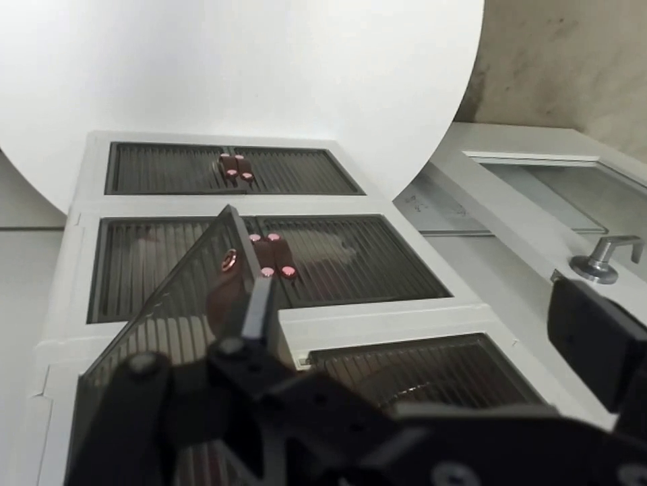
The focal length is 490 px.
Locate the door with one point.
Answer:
(172, 306)

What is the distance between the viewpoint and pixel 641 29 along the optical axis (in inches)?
77.52

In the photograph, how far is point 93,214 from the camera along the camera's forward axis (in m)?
0.631

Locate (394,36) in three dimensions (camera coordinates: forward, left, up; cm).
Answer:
(92.0, -13.2, 38.4)

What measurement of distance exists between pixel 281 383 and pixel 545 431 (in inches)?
1.99

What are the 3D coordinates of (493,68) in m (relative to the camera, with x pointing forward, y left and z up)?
(1.891, -0.644, 0.663)

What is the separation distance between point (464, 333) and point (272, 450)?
18.33 inches

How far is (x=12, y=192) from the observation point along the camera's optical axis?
51.29 inches

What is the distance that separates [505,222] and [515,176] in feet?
2.223

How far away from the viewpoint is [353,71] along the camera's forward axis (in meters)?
0.939

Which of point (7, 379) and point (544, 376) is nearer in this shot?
point (544, 376)

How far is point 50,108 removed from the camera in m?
0.838

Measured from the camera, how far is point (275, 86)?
0.915m

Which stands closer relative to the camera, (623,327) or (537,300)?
(623,327)

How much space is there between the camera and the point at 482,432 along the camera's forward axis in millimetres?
92

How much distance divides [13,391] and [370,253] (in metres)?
0.603

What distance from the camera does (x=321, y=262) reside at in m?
0.619

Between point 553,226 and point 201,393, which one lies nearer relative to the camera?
point 201,393
